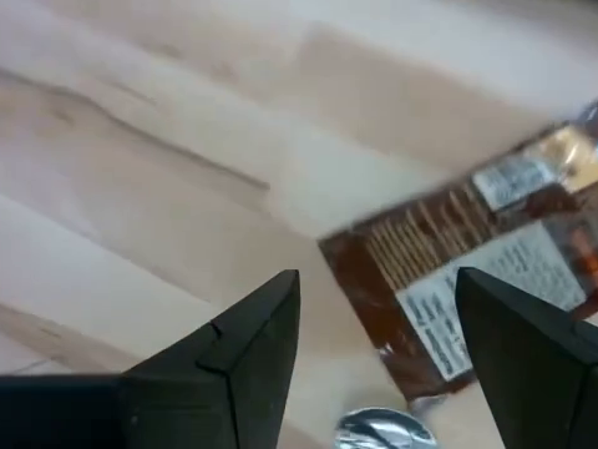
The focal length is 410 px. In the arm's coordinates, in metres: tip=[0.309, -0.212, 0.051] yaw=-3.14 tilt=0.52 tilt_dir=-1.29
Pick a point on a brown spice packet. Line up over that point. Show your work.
Brown spice packet: at (567, 217)
Spot straight below the gripper: (396, 286)
Error right in the image: about 0.064 m
Error up in the image: about 0.026 m
Image right, in the arm's axes = (cos(yaw), sin(yaw)) = (cos(-3.14), sin(-3.14)) = (-1.000, -0.002)
Image up, in the arm's axes = (-sin(yaw), cos(yaw)) = (0.002, -1.000)
Move = error right * image right + error up * image up = 0.064 * (-1.000, -0.002) + 0.026 * (0.002, -1.000) = (-0.064, -0.026) m
Target = tip + move = (0.309, -0.212) + (-0.064, -0.026) = (0.245, -0.238) m
Distance to move = sqrt((-0.064)^2 + (-0.026)^2) = 0.069 m
Lined up before moving (within 0.02 m)? 0.069 >= 0.02, so no
